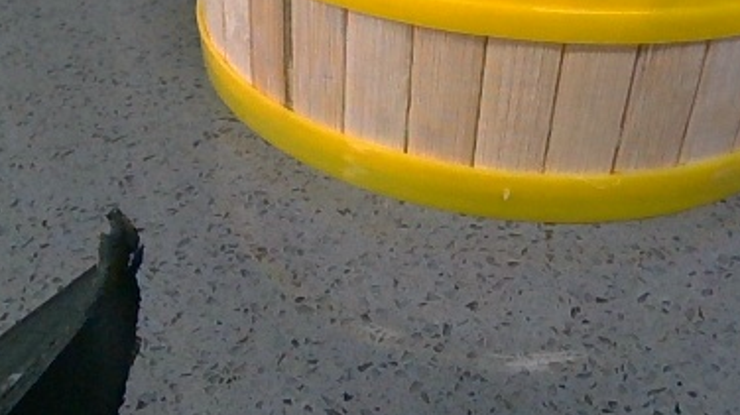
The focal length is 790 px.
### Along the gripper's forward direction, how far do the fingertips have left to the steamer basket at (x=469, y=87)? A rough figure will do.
about 9 cm

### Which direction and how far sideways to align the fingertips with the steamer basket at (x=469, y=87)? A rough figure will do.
1 cm right

